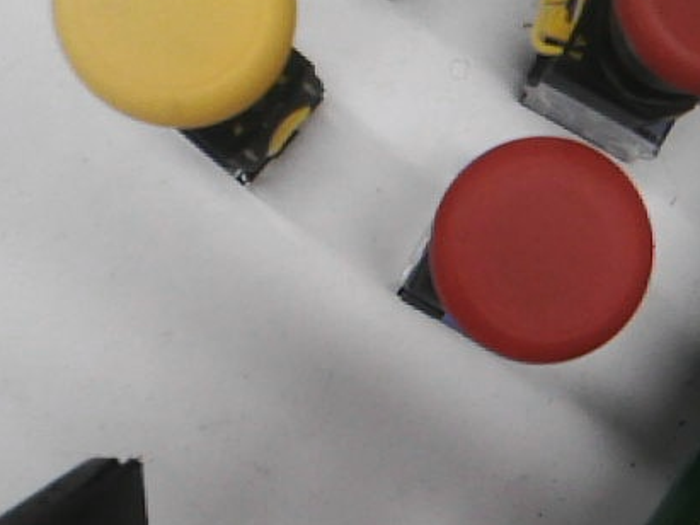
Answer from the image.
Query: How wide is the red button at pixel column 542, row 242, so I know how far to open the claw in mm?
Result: Looks like 37 mm.
